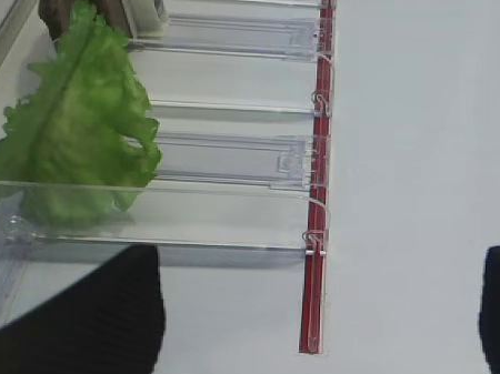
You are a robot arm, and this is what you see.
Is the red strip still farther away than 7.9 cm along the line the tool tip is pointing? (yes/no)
Yes
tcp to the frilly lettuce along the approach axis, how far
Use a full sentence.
The remaining forward travel before the fingers are even with the frilly lettuce is 16.9 cm.
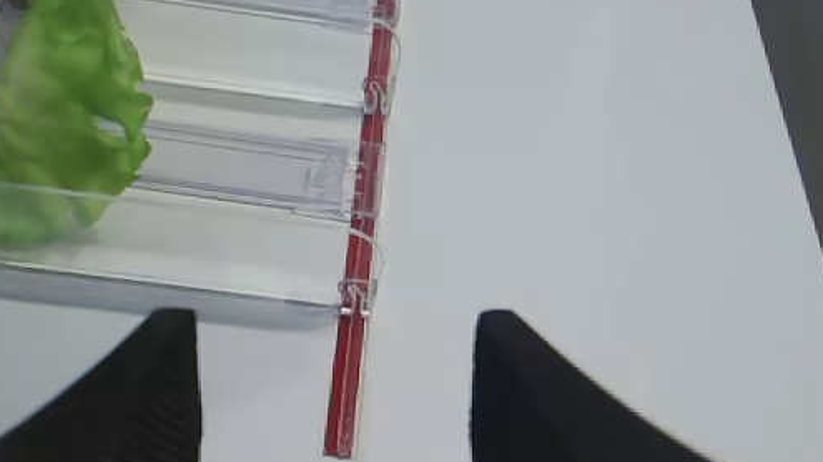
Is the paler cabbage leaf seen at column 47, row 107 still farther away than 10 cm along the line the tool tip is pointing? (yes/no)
Yes
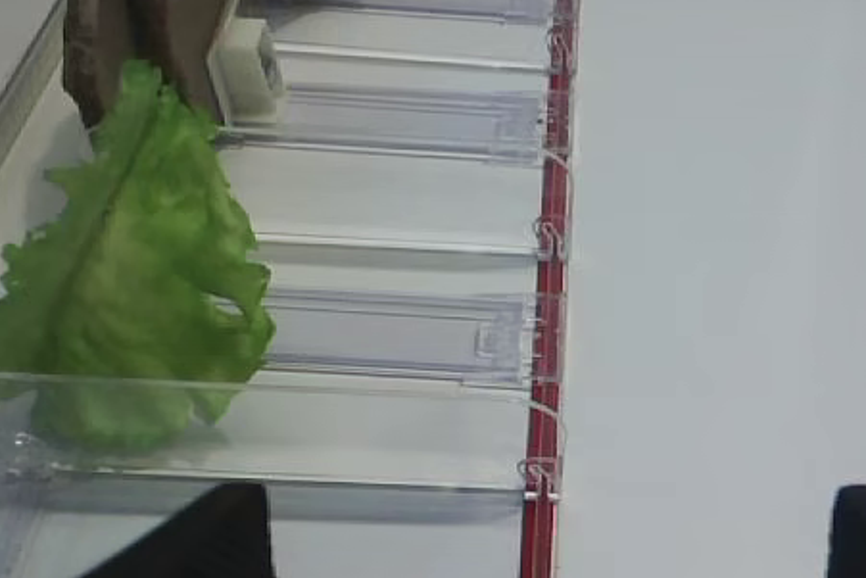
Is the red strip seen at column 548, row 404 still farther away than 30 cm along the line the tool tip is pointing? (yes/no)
No
